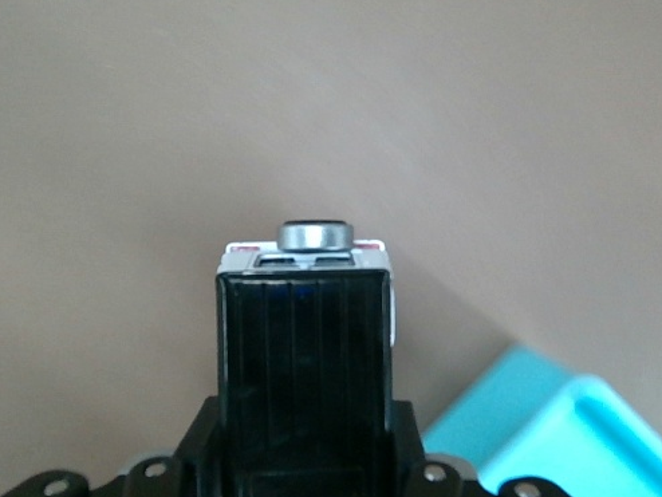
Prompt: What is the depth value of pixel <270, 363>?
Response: 13.3 centimeters

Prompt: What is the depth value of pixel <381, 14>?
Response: 33.7 centimeters

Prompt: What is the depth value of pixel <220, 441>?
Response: 14.7 centimeters

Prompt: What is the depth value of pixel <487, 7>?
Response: 33.6 centimeters

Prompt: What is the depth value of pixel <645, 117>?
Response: 34.3 centimeters

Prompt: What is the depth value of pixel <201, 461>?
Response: 12.8 centimeters

